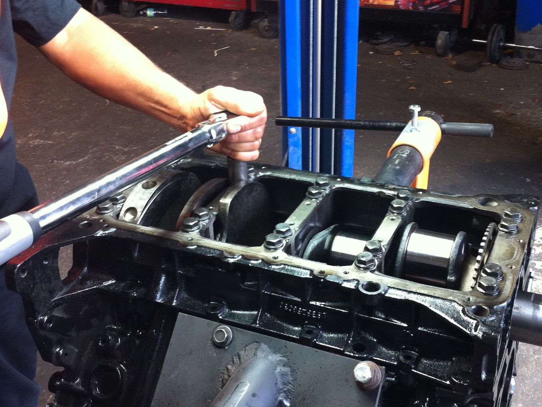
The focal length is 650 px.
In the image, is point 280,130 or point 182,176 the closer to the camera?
point 182,176

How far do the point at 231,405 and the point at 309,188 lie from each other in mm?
459

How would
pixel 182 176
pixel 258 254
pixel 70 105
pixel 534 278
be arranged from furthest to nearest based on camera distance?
pixel 70 105 → pixel 534 278 → pixel 182 176 → pixel 258 254

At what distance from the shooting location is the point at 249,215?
115cm

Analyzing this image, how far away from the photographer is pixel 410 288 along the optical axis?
2.89 feet

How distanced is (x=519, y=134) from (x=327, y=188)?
268 centimetres

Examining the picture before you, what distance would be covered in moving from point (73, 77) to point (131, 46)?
0.14m

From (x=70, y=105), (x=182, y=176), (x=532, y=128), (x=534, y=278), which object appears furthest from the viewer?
(x=70, y=105)

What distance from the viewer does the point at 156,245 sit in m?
1.01

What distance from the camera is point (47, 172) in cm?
333

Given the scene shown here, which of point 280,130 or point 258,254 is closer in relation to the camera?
point 258,254

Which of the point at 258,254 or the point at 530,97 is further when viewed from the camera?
the point at 530,97

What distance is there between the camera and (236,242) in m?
1.11

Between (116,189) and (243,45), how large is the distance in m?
4.24

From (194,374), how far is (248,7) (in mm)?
4769

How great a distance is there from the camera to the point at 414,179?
135cm

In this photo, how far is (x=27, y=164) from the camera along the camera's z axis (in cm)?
341

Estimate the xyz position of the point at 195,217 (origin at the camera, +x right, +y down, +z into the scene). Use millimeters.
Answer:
(-122, 23, 1054)

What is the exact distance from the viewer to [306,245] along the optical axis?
3.57 feet

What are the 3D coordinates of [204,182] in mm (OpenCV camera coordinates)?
(-133, -43, 1313)

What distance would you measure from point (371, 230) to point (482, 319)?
36 centimetres

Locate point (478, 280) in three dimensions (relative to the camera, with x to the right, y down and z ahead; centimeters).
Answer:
(29, 11, 90)

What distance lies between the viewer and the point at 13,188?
4.14ft
